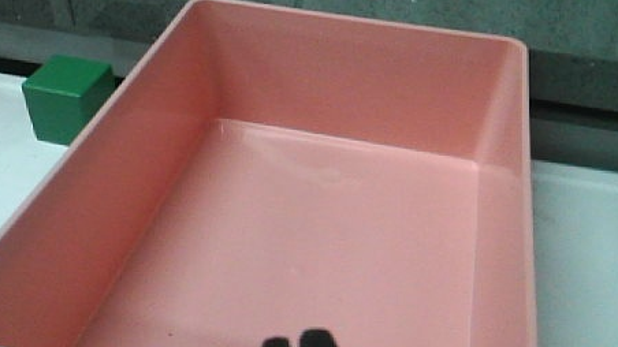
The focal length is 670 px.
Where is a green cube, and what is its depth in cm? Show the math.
Pixel: (70, 88)
Opposite edges: (33, 128), (92, 60)
Span in the image = √((92 - 33)² + (128 - 60)²) = 90 px
Physical span ≈ 6.9 cm
Distance from the camera = focal length · physical span / span in the image = 670 · 6.9 / 90 = 51.4 cm
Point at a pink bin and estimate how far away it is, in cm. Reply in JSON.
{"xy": [291, 172], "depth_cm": 50.4}
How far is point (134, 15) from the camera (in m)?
0.524
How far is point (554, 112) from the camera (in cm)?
51.3
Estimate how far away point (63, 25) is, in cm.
54.5
